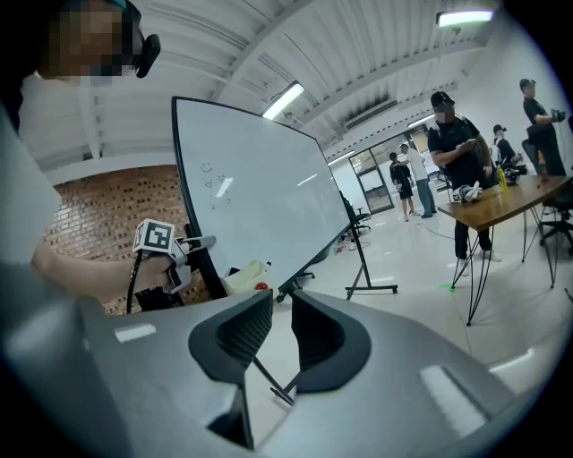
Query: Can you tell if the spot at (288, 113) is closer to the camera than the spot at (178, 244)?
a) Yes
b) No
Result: b) No
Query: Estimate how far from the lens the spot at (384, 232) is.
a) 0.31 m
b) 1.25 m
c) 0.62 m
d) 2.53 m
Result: d) 2.53 m
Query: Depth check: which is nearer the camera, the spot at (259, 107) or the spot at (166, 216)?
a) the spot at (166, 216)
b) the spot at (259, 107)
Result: a) the spot at (166, 216)
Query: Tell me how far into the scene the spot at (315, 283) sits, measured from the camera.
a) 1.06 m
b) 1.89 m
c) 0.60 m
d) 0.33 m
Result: b) 1.89 m
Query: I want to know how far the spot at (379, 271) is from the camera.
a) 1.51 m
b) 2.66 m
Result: a) 1.51 m
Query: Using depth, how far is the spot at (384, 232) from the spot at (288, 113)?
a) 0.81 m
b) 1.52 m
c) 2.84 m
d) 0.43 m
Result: c) 2.84 m
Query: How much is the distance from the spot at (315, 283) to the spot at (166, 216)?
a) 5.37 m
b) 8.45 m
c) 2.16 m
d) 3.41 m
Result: c) 2.16 m
